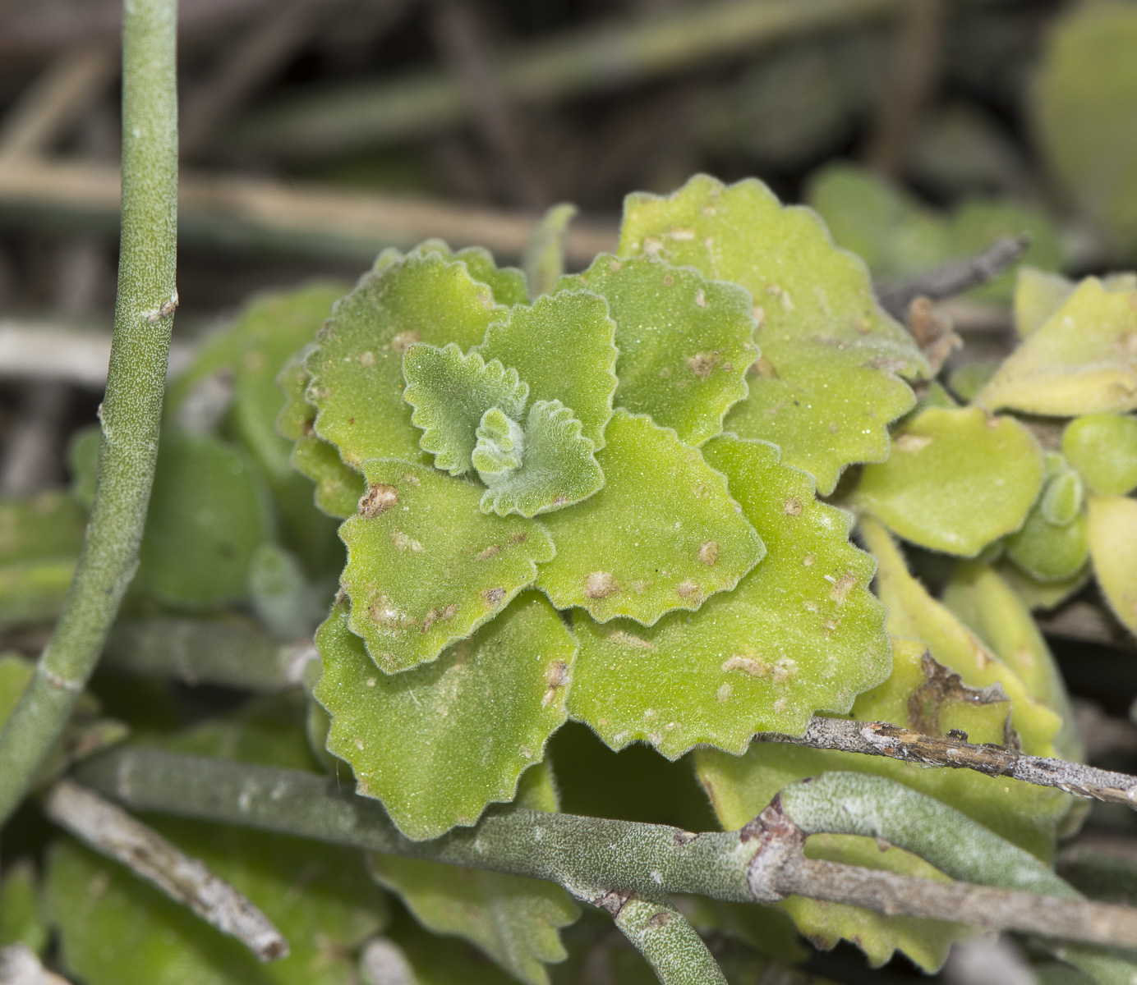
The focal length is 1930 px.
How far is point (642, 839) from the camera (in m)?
0.212
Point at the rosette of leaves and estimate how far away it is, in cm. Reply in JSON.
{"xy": [597, 496], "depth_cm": 21.9}
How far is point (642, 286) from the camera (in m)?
0.225
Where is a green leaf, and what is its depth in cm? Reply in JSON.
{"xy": [745, 630], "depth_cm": 21.6}
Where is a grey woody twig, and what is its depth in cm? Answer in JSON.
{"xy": [162, 866], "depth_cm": 24.7}
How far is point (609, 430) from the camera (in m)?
0.218
